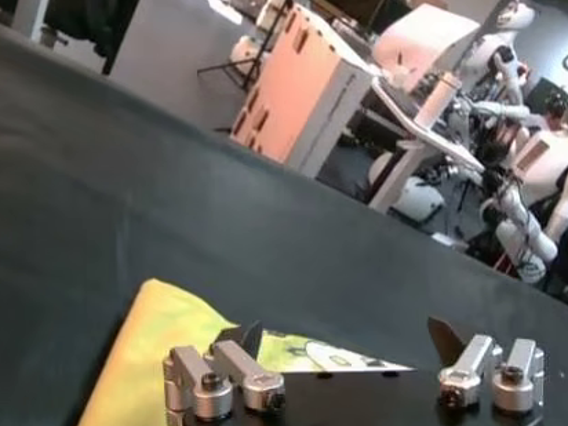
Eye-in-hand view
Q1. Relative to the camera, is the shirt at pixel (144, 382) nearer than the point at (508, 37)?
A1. Yes

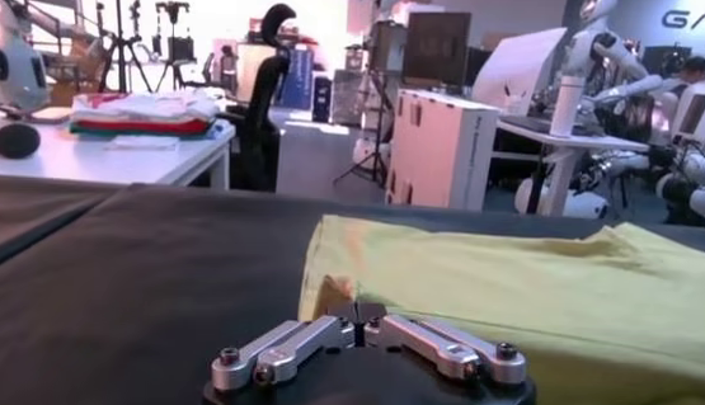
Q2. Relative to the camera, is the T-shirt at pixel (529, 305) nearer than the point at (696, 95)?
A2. Yes

